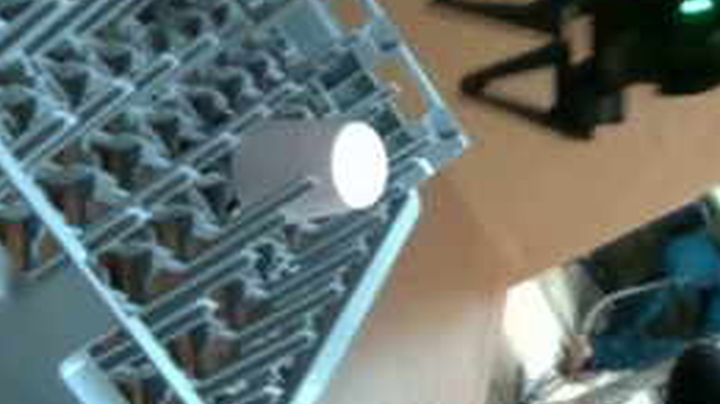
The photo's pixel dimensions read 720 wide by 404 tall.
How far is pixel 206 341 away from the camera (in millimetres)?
529

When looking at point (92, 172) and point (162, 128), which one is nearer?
point (92, 172)

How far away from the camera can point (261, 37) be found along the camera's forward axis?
757 millimetres

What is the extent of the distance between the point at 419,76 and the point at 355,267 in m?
0.196

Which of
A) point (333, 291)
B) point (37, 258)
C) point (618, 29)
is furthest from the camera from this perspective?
point (333, 291)

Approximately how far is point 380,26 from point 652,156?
35.6 centimetres

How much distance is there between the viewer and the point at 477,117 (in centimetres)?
98.9

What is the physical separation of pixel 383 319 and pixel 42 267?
1.369ft

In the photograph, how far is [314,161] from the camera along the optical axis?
57.8 cm

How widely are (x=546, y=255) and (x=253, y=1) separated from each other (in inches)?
18.69

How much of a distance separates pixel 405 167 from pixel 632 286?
263.0cm

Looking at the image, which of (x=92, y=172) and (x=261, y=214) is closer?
(x=92, y=172)

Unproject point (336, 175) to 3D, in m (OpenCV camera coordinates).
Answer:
(-0.015, -0.017, 0.571)

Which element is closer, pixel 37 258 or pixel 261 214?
pixel 37 258

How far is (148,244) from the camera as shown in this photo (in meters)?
0.519

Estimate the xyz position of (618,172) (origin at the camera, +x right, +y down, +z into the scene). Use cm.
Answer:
(28.2, -3.2, 97.3)

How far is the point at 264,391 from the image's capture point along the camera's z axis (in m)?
0.432

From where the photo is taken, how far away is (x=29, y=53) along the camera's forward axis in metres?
0.517

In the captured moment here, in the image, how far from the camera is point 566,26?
0.459 meters

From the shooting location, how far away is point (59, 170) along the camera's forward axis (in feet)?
1.630

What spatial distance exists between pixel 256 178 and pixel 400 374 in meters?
0.223

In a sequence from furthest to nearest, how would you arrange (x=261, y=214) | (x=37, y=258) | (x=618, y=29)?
1. (x=261, y=214)
2. (x=618, y=29)
3. (x=37, y=258)

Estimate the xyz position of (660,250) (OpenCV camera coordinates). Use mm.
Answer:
(1066, 172, 3170)
